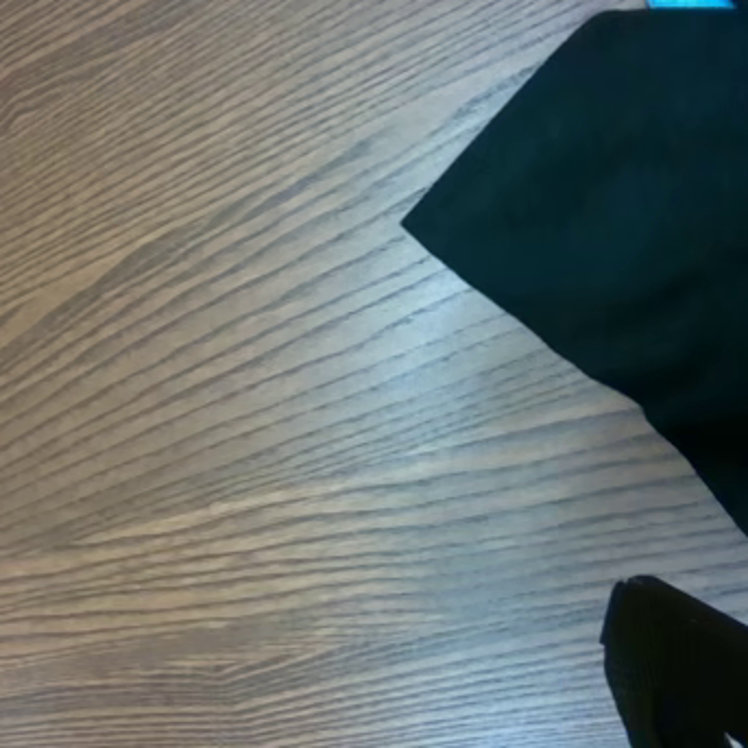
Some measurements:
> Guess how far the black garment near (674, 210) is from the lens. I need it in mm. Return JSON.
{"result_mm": 220}
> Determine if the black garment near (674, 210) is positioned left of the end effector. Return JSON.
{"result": false}
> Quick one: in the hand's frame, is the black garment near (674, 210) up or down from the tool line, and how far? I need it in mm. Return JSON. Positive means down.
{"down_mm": -20}
